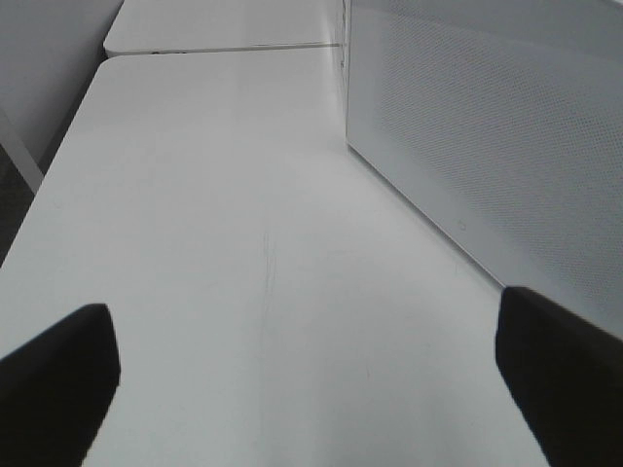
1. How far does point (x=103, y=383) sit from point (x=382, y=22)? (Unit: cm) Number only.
37
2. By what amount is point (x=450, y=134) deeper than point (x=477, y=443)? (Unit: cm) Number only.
5
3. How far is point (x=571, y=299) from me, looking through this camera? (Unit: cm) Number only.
35
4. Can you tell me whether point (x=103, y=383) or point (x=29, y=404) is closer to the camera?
point (x=29, y=404)
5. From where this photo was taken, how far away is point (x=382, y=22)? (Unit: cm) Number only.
41
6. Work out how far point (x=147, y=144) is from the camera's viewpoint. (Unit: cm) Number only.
58
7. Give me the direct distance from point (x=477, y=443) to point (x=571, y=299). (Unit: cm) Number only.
12
